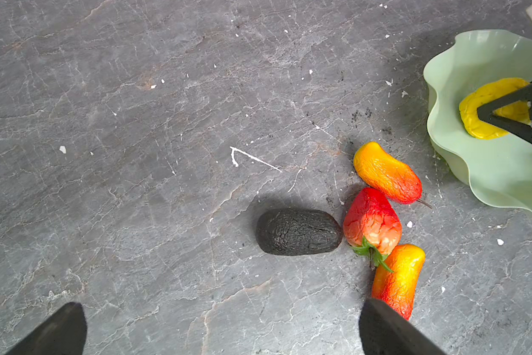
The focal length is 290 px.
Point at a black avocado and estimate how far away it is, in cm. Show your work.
Location: (298, 232)
Opposite edges: (254, 234), (340, 226)
Span in pixels = √((340 - 254)² + (234 - 226)²) = 86 px
Real span ≈ 9.5 cm
Depth = focal length · real span / span in pixels = 290 · 9.5 / 86 = 32.0 cm
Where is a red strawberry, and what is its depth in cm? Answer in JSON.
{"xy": [372, 218], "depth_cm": 31.0}
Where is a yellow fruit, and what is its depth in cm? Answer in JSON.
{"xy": [479, 125], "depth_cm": 35.6}
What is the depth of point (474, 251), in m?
0.34
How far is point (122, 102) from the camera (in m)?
0.37
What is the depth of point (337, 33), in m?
0.42
